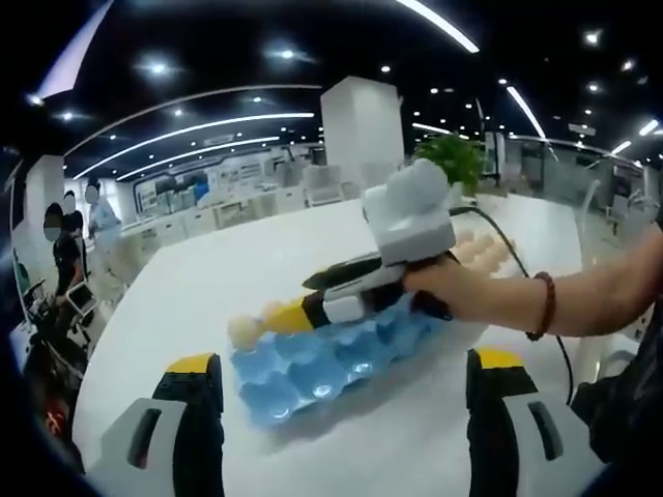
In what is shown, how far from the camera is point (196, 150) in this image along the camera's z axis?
413.3 cm

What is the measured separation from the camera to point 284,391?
0.164 metres

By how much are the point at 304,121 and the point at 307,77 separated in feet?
5.874

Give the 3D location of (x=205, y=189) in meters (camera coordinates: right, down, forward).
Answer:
(-2.179, -0.990, 2.977)

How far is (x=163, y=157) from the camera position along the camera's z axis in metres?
3.724

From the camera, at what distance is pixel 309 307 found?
0.635ft

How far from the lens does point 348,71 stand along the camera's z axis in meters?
2.863

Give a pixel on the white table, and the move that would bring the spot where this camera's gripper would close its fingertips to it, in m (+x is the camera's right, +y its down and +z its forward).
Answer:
(197, 279), offset (-0.350, 0.018, 0.332)

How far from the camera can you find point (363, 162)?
134.07 inches

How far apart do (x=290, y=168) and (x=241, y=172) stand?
2316 mm

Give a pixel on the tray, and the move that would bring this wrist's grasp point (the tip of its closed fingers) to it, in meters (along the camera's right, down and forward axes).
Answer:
[320,356], offset (-0.016, 0.050, 0.068)

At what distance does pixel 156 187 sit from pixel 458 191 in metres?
6.060

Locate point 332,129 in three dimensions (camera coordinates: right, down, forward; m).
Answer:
(-0.160, -2.279, 3.690)

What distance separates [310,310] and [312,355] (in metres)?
0.048

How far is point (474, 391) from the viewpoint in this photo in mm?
64

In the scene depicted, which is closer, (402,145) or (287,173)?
(287,173)

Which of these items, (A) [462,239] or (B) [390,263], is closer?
(B) [390,263]

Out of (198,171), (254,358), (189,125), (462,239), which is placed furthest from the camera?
(198,171)

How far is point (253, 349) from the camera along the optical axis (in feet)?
0.689
